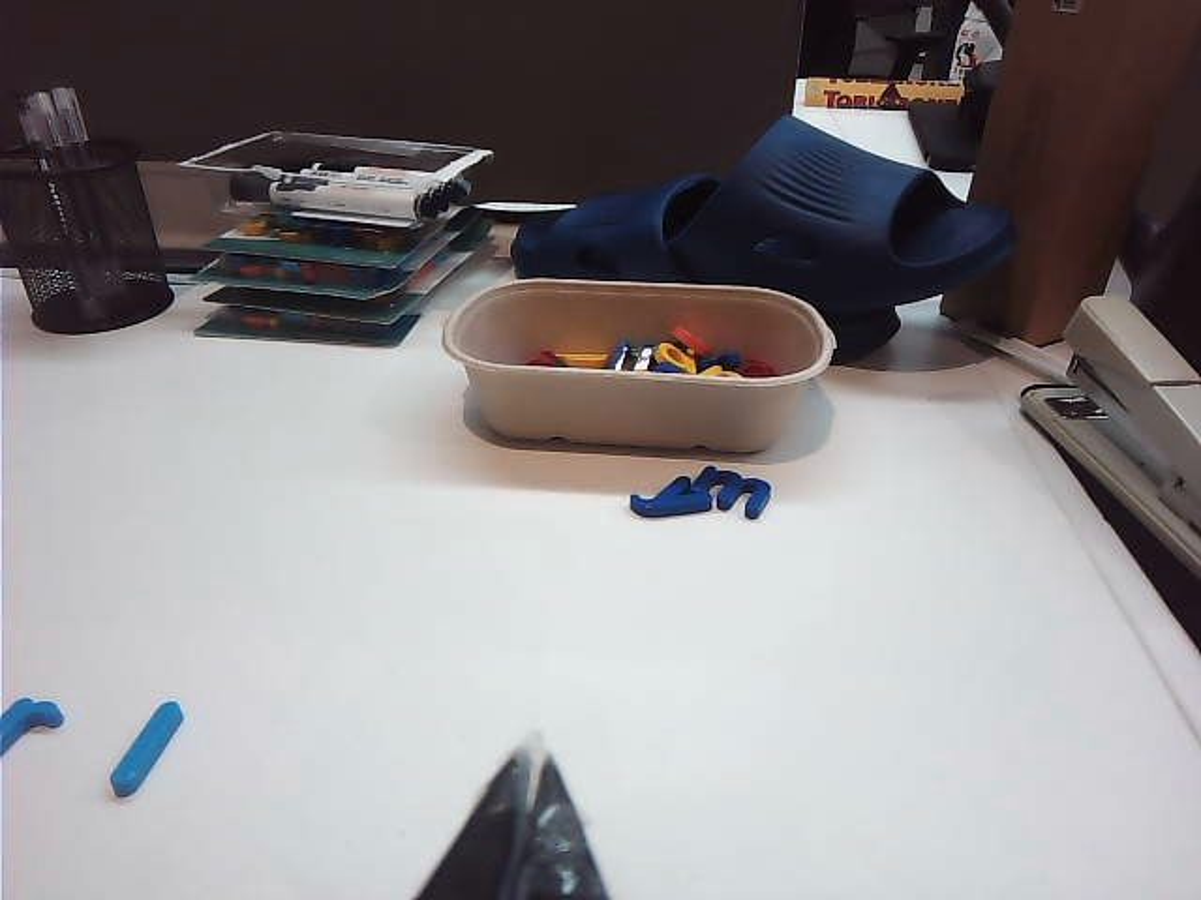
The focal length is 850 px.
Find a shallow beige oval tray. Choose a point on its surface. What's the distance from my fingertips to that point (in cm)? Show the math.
Where the fingertips would meet: at (531, 779), depth ~ 9.6 cm
Shallow beige oval tray: at (637, 405), depth ~ 39.7 cm
Ahead = object depth - fingertip depth = 39.7 - 9.6 = 30.1 cm
Right of the fingertips ~ 2.1 cm
Down from the fingertips ~ -5.6 cm
Distance = sqrt(ahead**2 + right**2 + down**2) = sqrt(30.1**2 + 2.1**2 + (-5.6)**2) = 30.7 cm
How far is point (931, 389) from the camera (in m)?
0.48
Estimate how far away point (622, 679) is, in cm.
29.4
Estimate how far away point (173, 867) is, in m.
0.23
